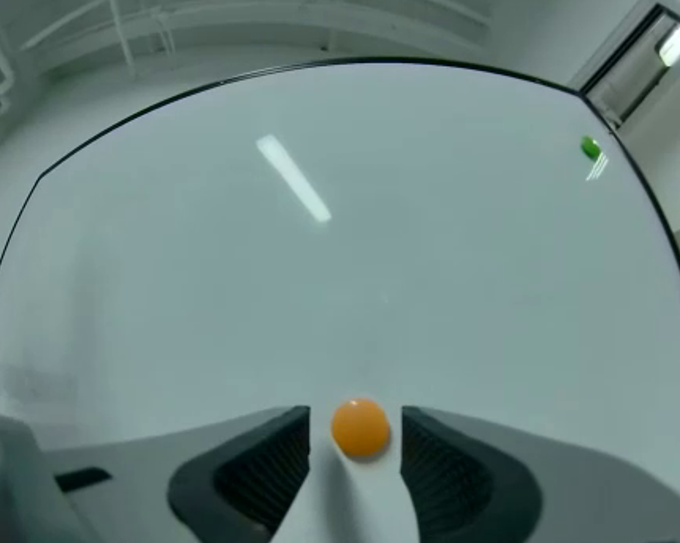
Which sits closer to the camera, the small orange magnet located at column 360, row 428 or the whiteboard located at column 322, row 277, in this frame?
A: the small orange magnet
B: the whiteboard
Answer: A
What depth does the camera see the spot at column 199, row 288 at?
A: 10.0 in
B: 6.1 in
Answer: B
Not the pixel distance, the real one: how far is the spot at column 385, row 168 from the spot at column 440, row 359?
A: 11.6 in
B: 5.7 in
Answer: B
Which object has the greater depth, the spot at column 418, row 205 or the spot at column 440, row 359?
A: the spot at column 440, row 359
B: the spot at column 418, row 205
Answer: B
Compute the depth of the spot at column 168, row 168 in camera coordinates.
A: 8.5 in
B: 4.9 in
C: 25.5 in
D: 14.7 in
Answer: A
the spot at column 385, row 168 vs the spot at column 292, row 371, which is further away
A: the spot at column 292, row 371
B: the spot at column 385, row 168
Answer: B
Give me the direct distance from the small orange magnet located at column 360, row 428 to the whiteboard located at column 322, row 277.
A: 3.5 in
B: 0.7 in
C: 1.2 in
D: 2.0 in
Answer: A
